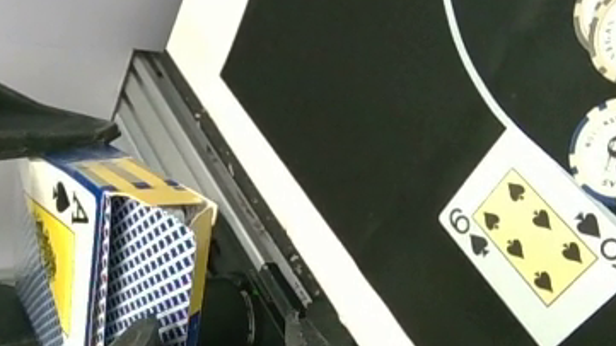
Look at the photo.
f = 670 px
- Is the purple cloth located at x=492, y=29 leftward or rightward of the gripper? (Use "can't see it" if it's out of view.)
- can't see it
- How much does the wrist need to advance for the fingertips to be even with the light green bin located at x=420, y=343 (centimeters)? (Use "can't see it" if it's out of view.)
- can't see it
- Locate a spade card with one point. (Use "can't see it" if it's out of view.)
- x=541, y=253
